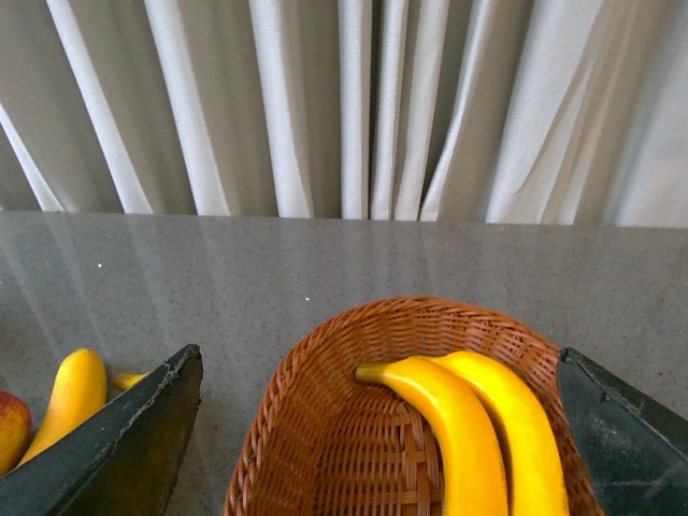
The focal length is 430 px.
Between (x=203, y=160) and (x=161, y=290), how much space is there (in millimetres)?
221

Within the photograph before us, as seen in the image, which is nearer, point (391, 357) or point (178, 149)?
point (391, 357)

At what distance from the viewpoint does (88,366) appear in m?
0.368

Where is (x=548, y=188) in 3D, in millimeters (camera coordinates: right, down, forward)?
(289, -105, 602)

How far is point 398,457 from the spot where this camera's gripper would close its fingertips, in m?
0.250

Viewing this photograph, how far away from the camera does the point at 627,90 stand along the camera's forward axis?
545mm

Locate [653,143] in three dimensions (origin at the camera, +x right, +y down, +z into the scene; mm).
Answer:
(412, -160, 566)

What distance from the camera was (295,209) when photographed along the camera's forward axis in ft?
2.233

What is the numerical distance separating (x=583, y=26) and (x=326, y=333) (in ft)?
1.443

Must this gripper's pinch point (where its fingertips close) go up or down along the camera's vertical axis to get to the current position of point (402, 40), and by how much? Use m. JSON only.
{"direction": "up", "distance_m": 0.290}

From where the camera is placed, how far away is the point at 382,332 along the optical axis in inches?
15.15

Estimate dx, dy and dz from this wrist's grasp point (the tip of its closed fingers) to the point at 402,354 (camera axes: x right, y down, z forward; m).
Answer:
(0.045, 0.060, 0.289)

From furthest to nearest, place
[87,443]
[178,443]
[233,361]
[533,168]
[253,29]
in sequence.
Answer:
[533,168] > [253,29] > [233,361] > [178,443] > [87,443]

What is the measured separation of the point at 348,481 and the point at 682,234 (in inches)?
25.04

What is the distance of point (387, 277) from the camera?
1.787 feet

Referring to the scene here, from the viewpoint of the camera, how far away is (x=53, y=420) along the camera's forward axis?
0.313 meters

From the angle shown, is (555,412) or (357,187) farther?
(357,187)

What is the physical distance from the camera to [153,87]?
0.622m

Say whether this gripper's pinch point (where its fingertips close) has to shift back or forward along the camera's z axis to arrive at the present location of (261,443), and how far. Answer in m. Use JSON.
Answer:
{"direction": "forward", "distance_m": 0.175}

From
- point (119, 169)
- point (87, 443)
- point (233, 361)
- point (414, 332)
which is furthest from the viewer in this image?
point (119, 169)

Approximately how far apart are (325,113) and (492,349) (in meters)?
0.413

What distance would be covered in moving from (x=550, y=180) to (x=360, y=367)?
1.339 feet

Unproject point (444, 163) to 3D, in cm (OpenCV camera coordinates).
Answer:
(14.1, -14.0, 60.1)

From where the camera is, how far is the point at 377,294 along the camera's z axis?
1.691 feet

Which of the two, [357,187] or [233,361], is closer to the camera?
[233,361]

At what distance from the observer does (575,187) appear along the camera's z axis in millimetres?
612

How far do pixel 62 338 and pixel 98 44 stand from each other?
0.390m
